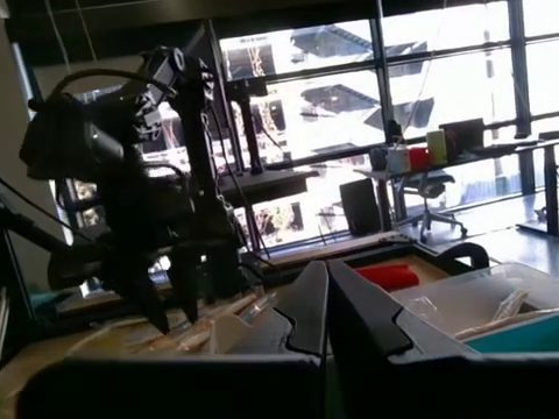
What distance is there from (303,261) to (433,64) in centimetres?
347.8

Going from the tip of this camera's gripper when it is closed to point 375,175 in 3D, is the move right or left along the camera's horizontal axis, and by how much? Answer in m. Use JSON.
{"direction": "right", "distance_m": 0.664}

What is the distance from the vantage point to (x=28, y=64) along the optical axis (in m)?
3.213

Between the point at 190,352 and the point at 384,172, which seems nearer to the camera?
the point at 190,352

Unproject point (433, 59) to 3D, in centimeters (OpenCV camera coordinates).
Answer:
(149.0, -144.4, 355.1)

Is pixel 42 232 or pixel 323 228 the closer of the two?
pixel 42 232

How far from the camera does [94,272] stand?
0.353 meters

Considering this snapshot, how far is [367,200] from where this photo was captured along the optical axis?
339.7 cm

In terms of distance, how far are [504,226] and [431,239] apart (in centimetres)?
67.0

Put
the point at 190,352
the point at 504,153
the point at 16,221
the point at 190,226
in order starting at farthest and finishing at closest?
the point at 504,153
the point at 16,221
the point at 190,352
the point at 190,226

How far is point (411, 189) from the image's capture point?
3482 mm

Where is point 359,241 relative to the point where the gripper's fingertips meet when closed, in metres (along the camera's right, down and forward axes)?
(0.163, 0.053, 0.725)

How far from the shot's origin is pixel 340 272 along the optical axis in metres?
0.093

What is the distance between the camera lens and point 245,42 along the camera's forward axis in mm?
3426

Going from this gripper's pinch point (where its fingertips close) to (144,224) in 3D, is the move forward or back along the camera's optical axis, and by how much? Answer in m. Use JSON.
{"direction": "forward", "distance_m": 0.272}

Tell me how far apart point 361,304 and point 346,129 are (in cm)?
365.1

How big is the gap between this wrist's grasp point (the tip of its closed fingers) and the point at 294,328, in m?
0.045

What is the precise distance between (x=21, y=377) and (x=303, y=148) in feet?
10.509

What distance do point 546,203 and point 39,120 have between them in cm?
334.5

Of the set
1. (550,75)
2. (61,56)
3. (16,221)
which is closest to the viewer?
(16,221)

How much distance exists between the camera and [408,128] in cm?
360.9

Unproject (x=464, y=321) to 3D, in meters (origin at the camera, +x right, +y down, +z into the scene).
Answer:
(0.224, 0.136, 0.445)

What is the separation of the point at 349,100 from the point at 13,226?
3.306m

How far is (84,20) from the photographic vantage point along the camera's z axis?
3.212 metres

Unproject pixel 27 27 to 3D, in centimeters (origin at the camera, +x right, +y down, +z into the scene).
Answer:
(-207.5, -150.1, 315.6)

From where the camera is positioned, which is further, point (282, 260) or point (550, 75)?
point (550, 75)

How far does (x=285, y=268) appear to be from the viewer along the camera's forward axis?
2.449ft
